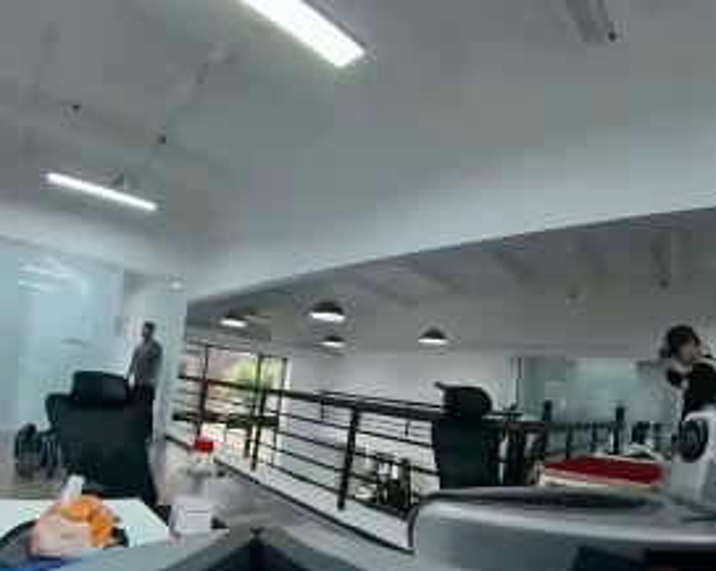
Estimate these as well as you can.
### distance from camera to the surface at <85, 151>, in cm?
approx. 415.4 cm

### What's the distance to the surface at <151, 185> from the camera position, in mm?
approx. 4936 mm

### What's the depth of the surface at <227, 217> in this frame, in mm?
approx. 5067 mm

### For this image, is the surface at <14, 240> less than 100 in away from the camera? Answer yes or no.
no

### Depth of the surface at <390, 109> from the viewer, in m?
approx. 3.561 m

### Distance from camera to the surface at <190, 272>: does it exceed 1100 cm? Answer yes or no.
no

